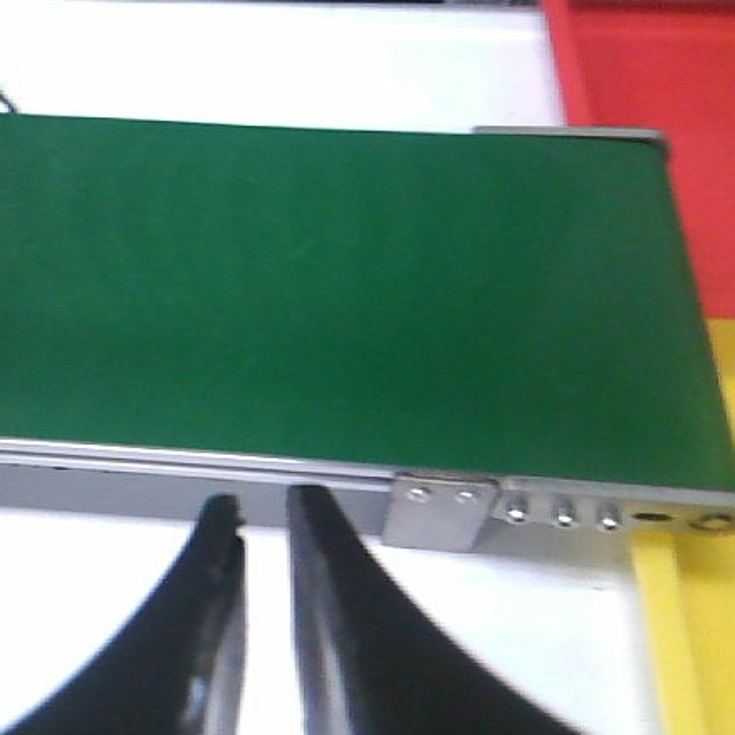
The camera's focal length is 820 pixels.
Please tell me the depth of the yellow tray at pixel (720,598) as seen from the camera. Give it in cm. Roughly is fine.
around 31cm

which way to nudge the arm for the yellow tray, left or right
right

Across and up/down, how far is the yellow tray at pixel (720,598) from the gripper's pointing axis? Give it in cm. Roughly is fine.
right: 17cm, down: 13cm

